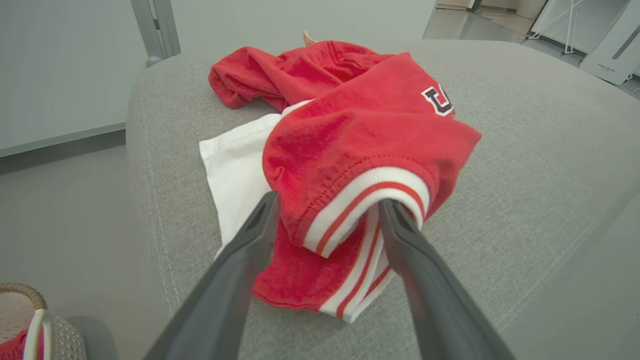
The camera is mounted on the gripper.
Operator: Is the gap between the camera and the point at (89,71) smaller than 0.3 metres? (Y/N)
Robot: N.
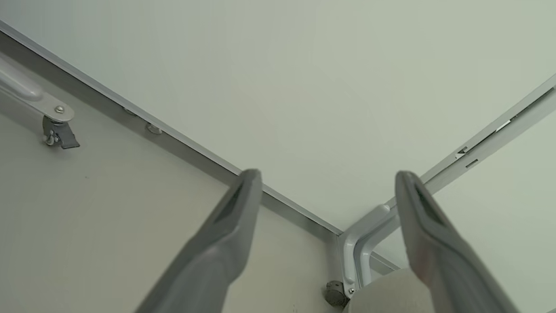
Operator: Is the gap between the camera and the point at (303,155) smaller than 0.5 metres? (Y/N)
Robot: N.
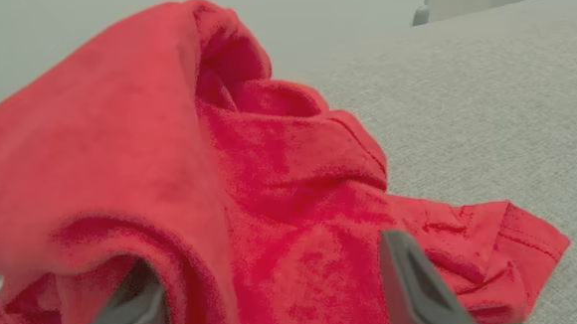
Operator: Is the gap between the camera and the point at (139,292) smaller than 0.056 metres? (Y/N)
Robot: N.
